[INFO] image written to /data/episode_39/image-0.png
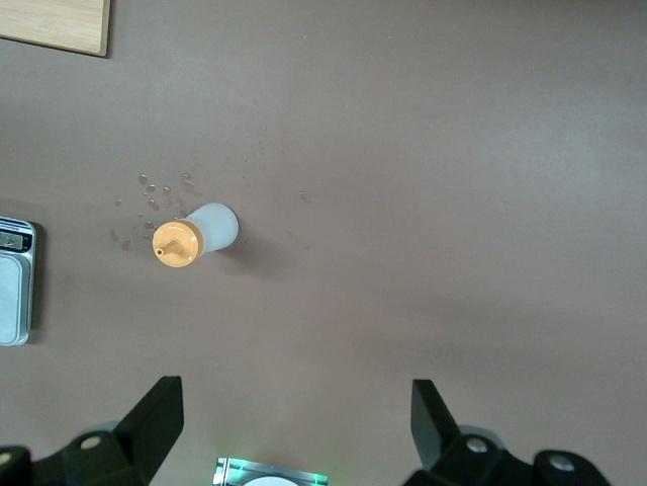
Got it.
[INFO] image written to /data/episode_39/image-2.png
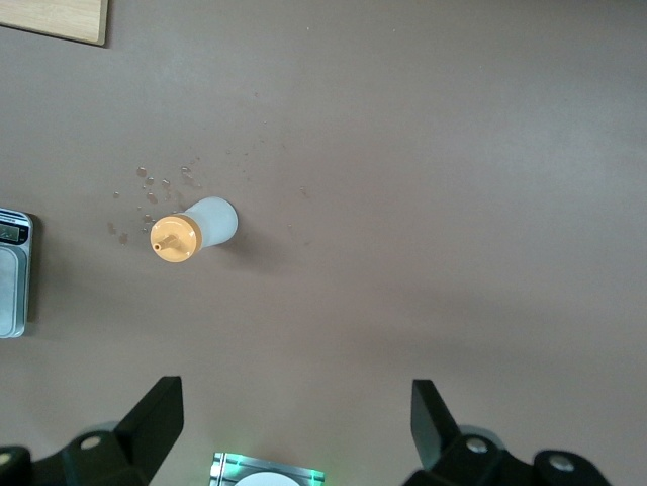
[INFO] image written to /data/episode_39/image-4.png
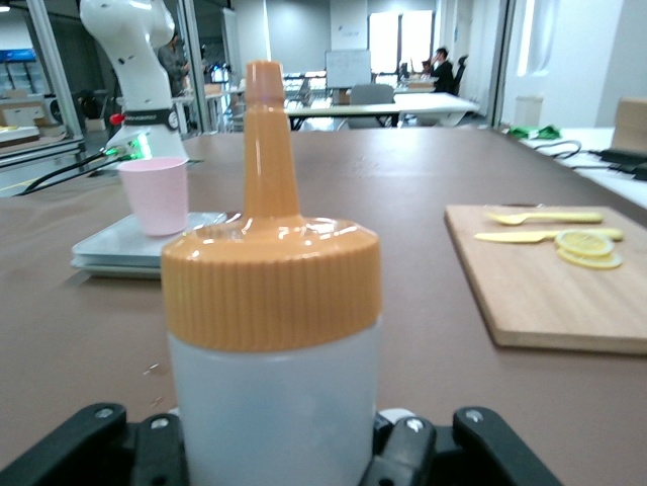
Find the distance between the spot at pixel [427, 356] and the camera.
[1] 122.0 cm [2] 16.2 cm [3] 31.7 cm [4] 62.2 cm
[3]
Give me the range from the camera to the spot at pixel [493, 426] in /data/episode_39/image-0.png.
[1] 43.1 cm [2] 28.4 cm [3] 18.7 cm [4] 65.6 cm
[4]
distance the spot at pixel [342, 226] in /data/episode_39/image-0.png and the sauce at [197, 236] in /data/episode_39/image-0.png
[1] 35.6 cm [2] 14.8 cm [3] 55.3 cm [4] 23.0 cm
[4]
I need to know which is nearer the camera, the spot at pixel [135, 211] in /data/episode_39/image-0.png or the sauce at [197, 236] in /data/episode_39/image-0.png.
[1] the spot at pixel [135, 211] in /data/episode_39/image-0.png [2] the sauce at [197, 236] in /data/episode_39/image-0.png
[2]
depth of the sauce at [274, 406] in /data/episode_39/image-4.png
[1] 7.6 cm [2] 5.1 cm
[1]
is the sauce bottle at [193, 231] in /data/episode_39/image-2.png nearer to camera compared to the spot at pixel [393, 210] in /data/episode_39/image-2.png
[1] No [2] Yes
[2]
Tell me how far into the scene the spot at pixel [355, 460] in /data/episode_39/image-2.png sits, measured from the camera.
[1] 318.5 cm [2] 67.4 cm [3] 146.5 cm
[2]
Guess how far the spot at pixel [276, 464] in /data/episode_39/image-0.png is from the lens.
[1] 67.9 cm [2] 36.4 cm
[1]
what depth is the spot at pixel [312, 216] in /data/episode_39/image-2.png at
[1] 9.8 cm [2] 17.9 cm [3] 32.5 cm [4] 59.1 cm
[4]
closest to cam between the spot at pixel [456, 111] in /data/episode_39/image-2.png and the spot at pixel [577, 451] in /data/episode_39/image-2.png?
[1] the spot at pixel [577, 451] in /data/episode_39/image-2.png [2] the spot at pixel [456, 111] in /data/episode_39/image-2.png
[2]
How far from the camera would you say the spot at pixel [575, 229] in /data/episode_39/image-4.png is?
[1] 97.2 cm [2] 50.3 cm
[2]
